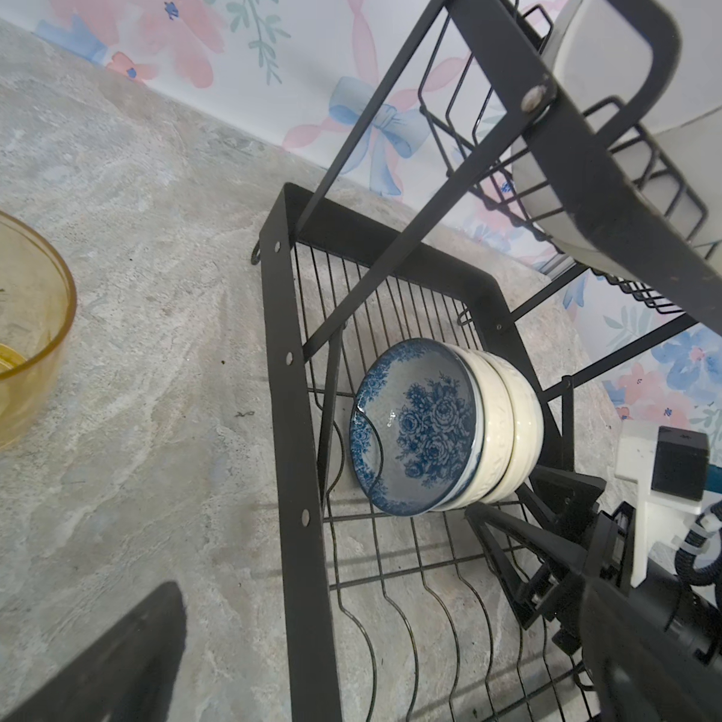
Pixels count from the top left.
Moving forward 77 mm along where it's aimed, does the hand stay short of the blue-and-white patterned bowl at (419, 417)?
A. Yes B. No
A

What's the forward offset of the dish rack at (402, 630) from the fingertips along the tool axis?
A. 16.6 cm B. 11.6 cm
B

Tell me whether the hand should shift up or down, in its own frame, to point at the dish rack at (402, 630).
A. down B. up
A

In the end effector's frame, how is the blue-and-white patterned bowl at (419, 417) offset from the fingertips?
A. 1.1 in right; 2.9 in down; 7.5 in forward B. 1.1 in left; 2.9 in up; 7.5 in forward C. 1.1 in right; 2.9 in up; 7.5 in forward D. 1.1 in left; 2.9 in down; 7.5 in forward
A

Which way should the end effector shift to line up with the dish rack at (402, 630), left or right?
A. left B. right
B

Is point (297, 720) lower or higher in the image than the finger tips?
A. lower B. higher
A

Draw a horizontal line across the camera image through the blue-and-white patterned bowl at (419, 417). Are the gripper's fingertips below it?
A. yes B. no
A

